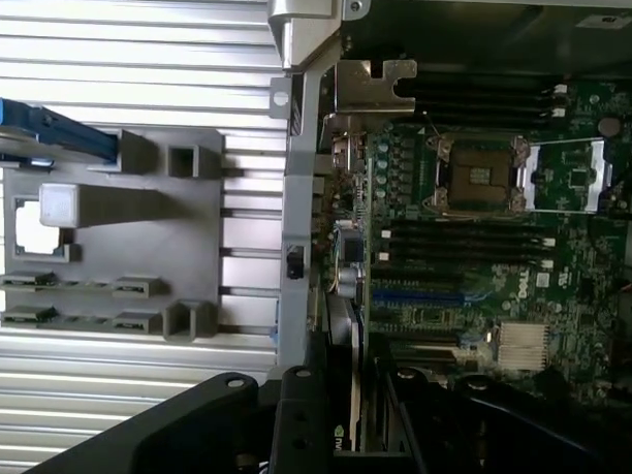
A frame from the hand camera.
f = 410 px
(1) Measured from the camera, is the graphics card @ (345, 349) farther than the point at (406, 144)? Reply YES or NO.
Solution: NO
